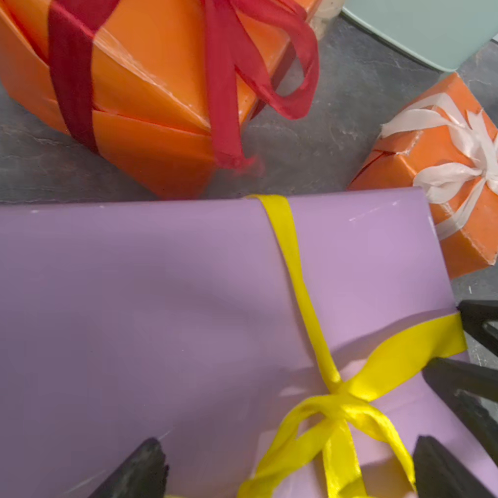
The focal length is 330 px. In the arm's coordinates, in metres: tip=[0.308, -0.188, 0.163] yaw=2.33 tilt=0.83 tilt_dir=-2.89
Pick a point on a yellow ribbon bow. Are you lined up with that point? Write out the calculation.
Yellow ribbon bow: at (333, 407)
Spot straight below the gripper: (257, 431)
Error right in the picture ≈ 0.025 m
Error up in the picture ≈ 0.006 m
Picture right, in the arm's axes = (cos(yaw), sin(yaw)) = (cos(2.33), sin(2.33)) = (-0.688, 0.725)
Picture up, in the arm's axes = (-sin(yaw), cos(yaw)) = (-0.725, -0.688)
Move = error right · picture right + error up · picture up = 0.025 · (-0.688, 0.725) + 0.006 · (-0.725, -0.688) = (-0.022, 0.014) m
Target = tip + move = (0.308, -0.188) + (-0.022, 0.014) = (0.286, -0.174) m
Length of the move = √((-0.022)² + 0.014²) = 0.026 m
Lined up (within 0.02 m)? 0.026 ≥ 0.02, so no
